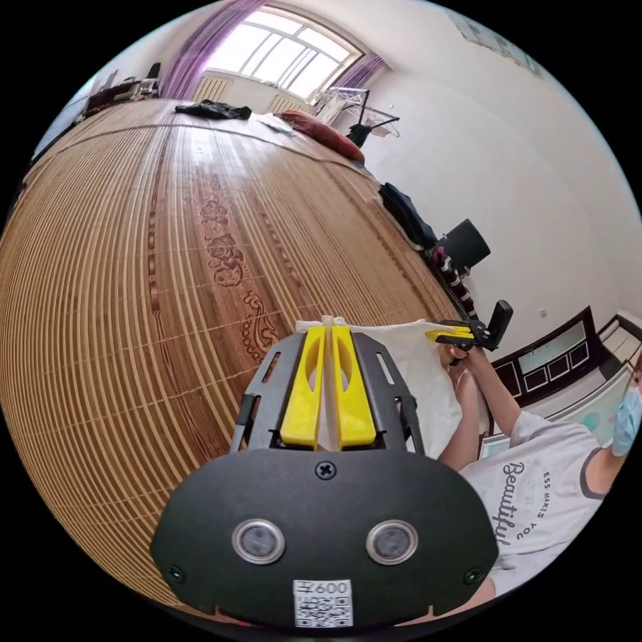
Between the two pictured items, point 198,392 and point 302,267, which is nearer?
point 198,392

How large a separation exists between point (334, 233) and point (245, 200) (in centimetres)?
23.3

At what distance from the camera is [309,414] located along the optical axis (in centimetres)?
7.1

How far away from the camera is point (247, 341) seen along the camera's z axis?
22.2 cm

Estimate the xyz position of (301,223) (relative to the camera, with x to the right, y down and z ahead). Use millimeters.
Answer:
(-51, -239, 399)

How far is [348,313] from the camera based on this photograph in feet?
1.163

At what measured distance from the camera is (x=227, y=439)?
6.34 inches

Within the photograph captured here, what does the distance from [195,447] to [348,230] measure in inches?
23.19

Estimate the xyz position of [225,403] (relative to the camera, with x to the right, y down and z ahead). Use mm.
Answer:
(-106, 82, 177)

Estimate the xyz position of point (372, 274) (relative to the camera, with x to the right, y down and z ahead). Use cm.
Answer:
(12.8, -13.9, 47.9)

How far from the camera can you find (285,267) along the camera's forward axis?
310 millimetres

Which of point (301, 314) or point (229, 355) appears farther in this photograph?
point (301, 314)

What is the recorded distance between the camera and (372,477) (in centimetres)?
4.4

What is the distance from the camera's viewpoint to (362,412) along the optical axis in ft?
0.233

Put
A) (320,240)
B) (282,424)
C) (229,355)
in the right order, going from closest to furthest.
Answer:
(282,424)
(229,355)
(320,240)

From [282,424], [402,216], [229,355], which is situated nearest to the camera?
[282,424]

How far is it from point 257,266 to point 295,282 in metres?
0.069

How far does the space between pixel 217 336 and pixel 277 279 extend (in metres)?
0.133

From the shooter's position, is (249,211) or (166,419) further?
(249,211)

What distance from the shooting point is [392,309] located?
46.9 centimetres

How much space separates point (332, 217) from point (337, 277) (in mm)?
245

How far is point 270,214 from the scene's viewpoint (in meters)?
0.351

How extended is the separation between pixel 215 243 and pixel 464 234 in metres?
2.623
